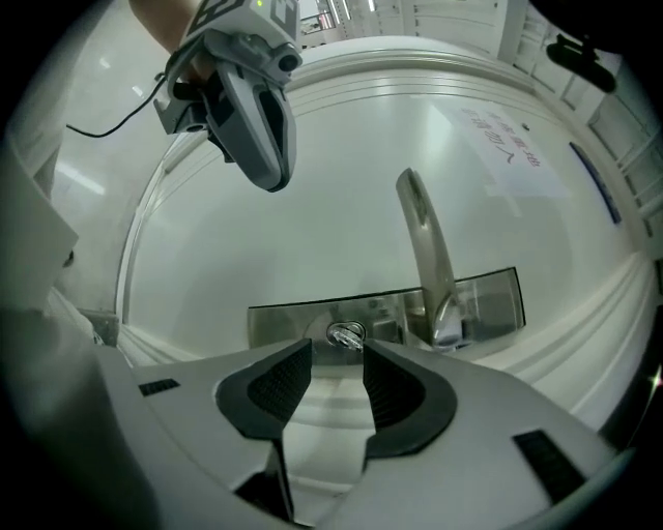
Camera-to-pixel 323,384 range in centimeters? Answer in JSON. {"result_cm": 13.4}
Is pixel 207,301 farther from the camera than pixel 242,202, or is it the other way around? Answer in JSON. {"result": "pixel 242,202"}
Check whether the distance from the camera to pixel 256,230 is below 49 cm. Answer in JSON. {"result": true}
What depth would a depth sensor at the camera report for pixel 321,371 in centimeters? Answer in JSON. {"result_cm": 14.2}
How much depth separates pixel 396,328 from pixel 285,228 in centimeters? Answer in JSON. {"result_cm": 6.9}
